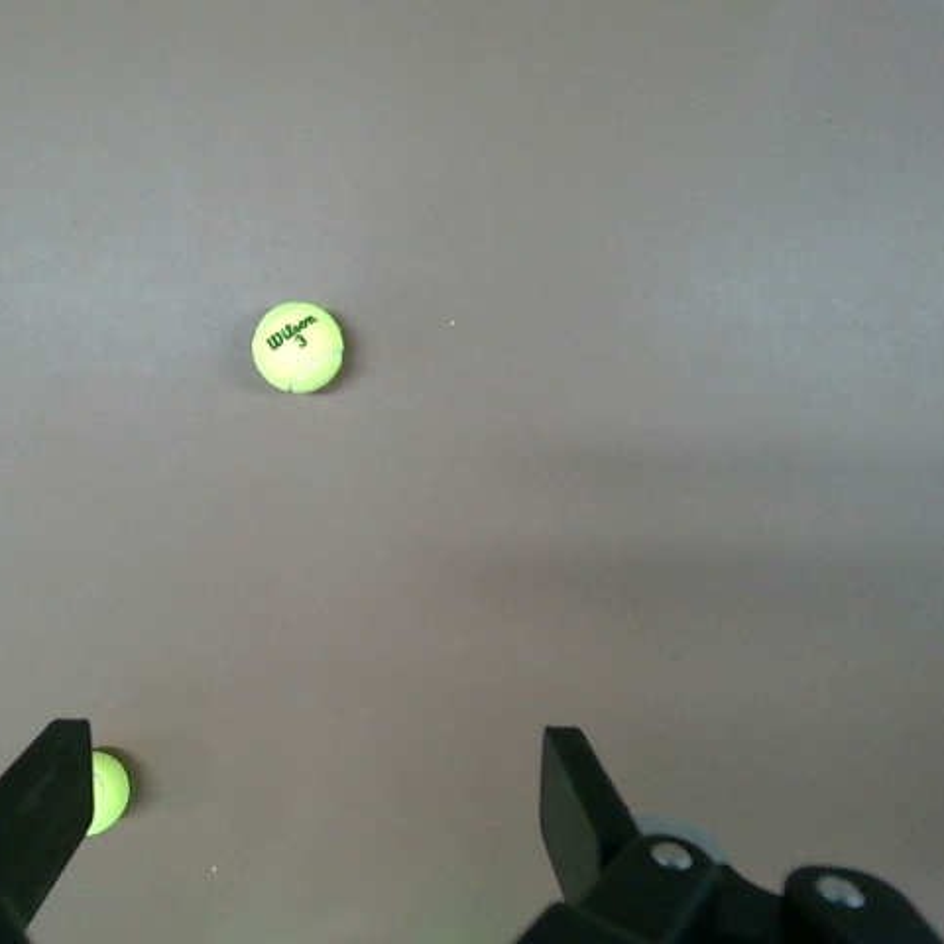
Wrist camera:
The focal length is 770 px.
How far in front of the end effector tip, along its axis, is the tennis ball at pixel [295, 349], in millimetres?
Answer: About 407 millimetres.
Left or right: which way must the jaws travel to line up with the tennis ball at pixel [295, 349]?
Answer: Left.
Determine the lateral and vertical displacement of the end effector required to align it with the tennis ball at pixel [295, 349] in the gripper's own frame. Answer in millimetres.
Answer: Left 42 millimetres, up 123 millimetres.
